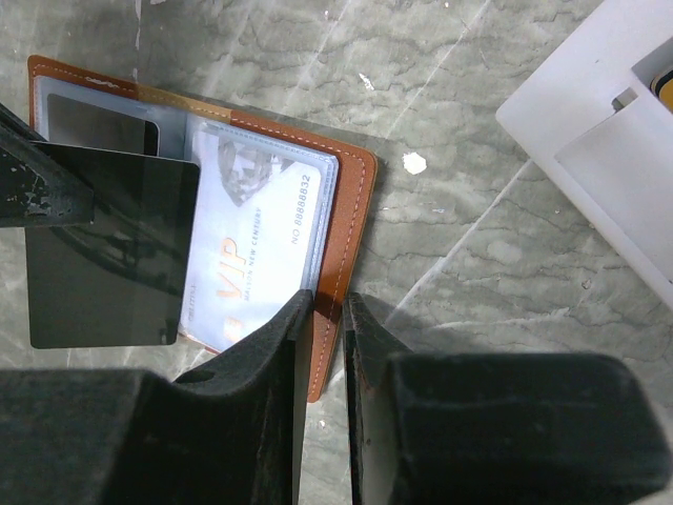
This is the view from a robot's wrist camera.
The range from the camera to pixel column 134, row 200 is 5.9 inches.
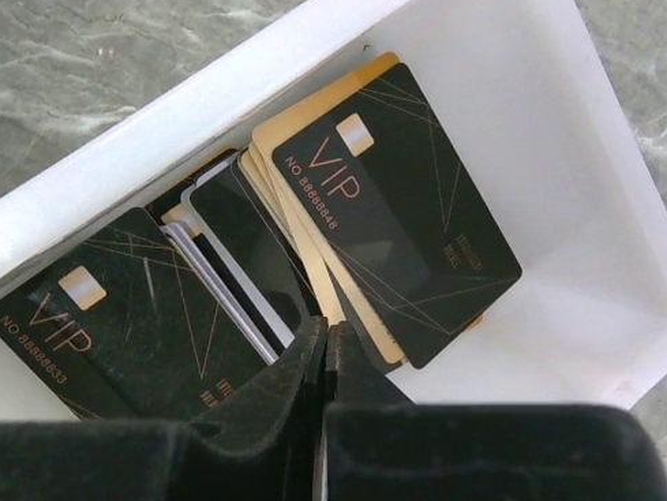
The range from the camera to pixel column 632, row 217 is 5.0 inches.
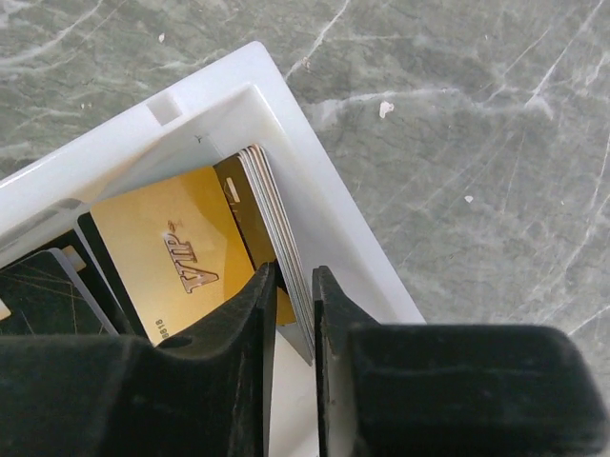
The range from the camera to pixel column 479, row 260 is 9.3 inches.
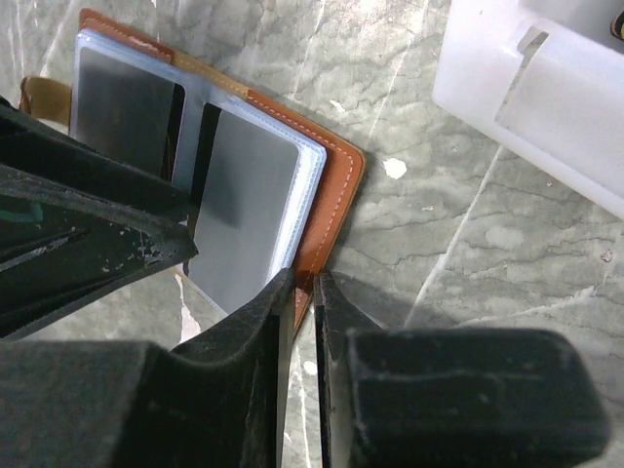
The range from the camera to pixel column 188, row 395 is 1.8 inches.
